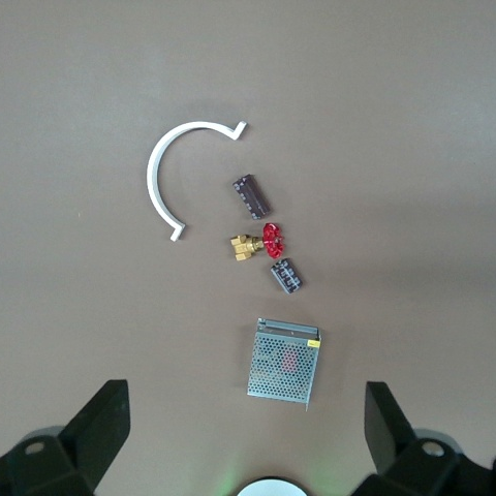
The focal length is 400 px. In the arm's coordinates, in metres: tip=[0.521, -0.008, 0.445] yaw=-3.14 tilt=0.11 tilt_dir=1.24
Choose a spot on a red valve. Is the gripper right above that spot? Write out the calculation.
Red valve: pixel (274, 245)
Spot straight below the gripper: (275, 240)
Gap right in the image ≈ -0.001 m
Gap up in the image ≈ -0.006 m
Image right, in the arm's axes = (cos(yaw), sin(yaw)) = (cos(-3.14), sin(-3.14)) = (-1.000, -0.002)
Image up, in the arm's axes = (-sin(yaw), cos(yaw)) = (0.002, -1.000)
Move = gap right × image right + gap up × image up = -0.001 × (-1.000, -0.002) + (-0.006) × (0.002, -1.000) = (0.001, 0.006) m
Goal = tip + move = (0.521, -0.008) + (0.001, 0.006) = (0.522, -0.002) m
Distance to move = √(0.001² + 0.006²) = 0.006 m
Lined up (within 0.02 m)? 0.006 < 0.02, so yes
